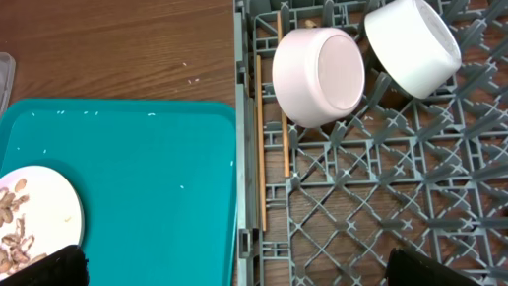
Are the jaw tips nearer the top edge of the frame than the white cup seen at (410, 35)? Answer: no
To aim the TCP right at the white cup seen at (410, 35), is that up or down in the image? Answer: up
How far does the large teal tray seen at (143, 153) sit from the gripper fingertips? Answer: ~16 in
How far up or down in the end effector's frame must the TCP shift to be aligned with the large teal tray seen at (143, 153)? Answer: down by 5 in
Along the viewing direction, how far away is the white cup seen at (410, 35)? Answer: ~13 in
